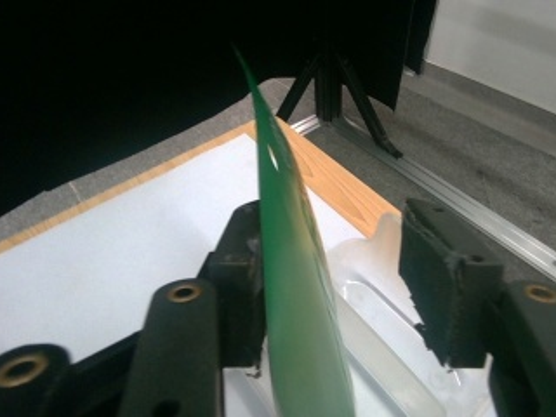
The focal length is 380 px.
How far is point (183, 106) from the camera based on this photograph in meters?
1.46

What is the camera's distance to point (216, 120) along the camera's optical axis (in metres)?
1.62

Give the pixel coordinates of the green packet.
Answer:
(289, 261)

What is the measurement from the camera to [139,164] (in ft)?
4.89

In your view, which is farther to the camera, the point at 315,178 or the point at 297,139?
the point at 297,139

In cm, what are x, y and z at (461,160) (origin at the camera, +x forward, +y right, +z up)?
(133.9, 67.4, 17.6)

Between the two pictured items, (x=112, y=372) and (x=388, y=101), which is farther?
(x=388, y=101)

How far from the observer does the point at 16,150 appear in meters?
1.17

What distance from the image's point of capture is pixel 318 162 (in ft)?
1.54

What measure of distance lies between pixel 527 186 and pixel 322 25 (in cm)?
90.1

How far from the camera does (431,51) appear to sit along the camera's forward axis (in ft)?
5.51

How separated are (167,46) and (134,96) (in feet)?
0.66

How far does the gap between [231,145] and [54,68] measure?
883 mm

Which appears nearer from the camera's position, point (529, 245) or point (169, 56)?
point (529, 245)

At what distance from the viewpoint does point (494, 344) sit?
0.223 ft

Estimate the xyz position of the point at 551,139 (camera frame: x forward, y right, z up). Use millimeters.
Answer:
(1353, 1040, 261)

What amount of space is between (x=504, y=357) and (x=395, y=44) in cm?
128.1

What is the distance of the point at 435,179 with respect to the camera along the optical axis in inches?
50.94
